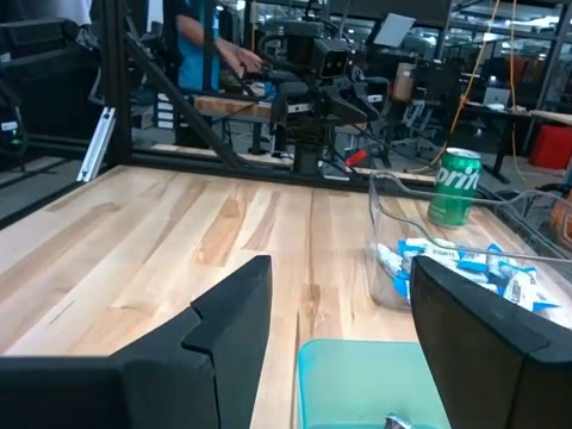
Q: how far do I still have to push forward to be even with the teal bin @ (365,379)
No need to be exact.
A: 4 inches
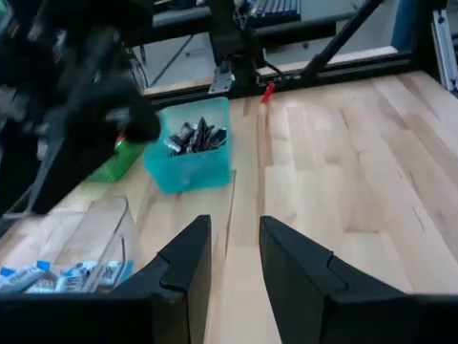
Q: how far do I still have to push forward to be even with the green basket @ (113,170)
No need to be exact.
A: 15 inches
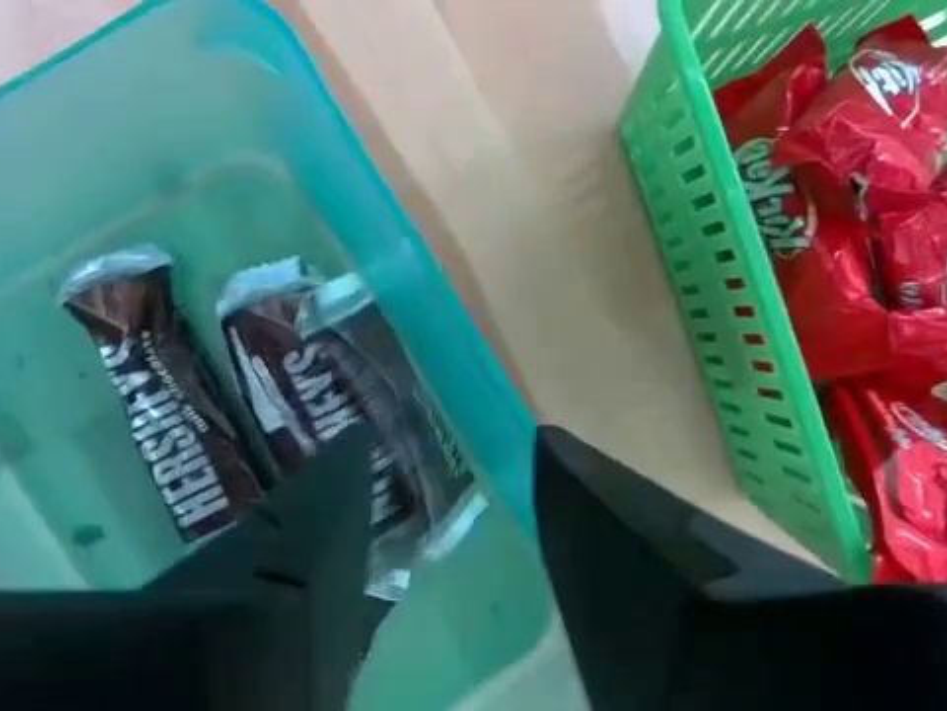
Q: how far do I still have to push forward to be even with the red candy @ (873,129)
No need to be exact.
A: 2 inches
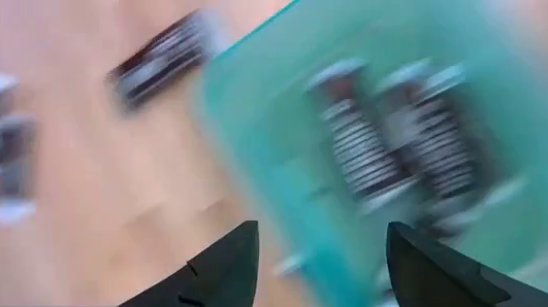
Q: how far do I still have to push forward to be even with the teal bin @ (546,235)
No need to be exact.
A: 3 inches
